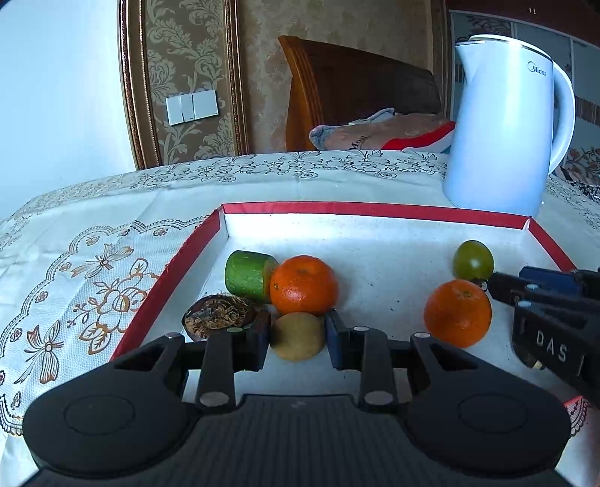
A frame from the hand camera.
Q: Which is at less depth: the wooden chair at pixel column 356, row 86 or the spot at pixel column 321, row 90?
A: the spot at pixel column 321, row 90
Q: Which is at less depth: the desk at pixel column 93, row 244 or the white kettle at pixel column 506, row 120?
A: the white kettle
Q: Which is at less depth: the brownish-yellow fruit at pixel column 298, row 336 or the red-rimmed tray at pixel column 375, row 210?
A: the brownish-yellow fruit
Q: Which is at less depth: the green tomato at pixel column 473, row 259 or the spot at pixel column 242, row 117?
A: the green tomato at pixel column 473, row 259
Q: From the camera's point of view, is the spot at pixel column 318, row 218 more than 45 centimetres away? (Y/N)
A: N
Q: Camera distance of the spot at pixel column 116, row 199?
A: 379 millimetres
